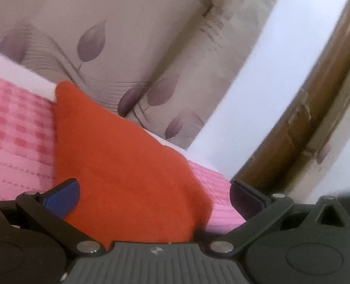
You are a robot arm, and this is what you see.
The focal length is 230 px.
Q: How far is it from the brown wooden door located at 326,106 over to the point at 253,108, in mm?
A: Straight line: 804 mm.
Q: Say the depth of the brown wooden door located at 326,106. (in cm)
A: The brown wooden door located at 326,106 sits about 120.5 cm away.
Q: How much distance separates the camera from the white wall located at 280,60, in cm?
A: 73.0 cm, roughly.
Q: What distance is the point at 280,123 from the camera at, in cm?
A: Depth: 96.9 cm.
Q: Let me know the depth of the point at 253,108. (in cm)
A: Depth: 79.1 cm.
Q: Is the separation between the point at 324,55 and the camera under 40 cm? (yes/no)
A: No.
